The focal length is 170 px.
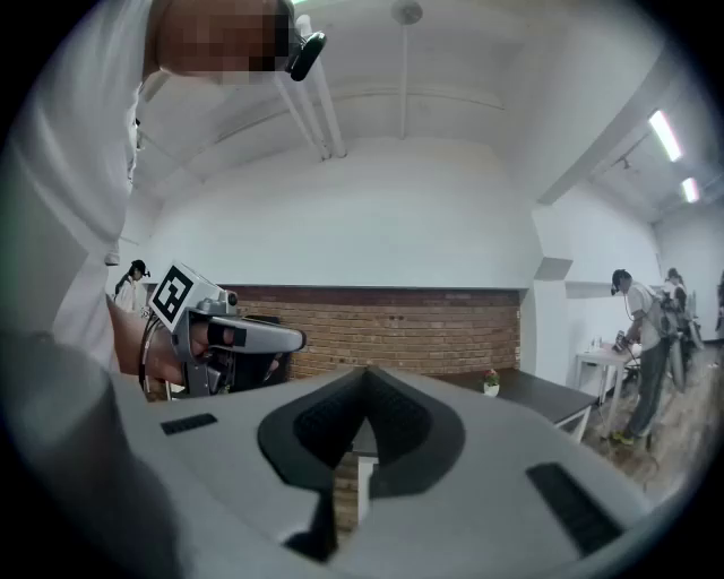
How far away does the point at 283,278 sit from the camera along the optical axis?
131.5 cm

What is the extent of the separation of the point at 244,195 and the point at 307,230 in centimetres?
106.3

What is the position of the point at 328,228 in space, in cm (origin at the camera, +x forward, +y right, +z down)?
(134.7, -31.1, -47.0)

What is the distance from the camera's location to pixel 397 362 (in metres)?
1.24

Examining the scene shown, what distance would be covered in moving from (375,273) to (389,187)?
31.24 inches

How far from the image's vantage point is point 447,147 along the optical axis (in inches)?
55.23

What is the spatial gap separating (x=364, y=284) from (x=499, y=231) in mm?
1218

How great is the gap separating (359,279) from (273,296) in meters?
0.84

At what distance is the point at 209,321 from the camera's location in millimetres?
135

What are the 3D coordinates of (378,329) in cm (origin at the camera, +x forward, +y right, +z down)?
(130.1, 9.3, 34.1)

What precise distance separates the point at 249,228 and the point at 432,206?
1723mm

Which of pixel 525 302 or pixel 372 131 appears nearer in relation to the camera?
pixel 525 302

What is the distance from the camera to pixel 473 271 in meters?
1.16

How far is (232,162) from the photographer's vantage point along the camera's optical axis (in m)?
1.65

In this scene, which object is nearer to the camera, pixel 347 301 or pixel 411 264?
pixel 411 264

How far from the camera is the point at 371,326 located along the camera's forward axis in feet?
4.30

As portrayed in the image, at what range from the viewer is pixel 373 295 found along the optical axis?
135.1 cm

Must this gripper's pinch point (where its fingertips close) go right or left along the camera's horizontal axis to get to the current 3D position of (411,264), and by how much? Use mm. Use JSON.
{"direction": "right", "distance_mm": 335}

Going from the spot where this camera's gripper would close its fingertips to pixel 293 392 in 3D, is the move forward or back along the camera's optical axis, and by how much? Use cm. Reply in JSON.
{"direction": "back", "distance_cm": 3.6}

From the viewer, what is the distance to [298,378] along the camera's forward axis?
1.29 m

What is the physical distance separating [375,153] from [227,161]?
199.9 centimetres

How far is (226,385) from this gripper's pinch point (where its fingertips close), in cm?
19.2

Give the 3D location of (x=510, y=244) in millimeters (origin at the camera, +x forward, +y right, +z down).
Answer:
(1156, 1205, -344)

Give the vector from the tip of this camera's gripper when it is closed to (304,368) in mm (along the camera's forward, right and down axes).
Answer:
(1195, -508, 636)
